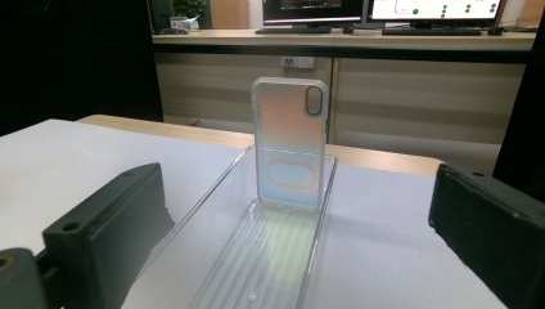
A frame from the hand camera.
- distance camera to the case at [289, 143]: 290 millimetres
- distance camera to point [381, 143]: 1782 millimetres
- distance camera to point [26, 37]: 1071 millimetres
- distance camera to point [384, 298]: 226 millimetres
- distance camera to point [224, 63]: 1572 millimetres
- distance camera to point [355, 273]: 247 millimetres
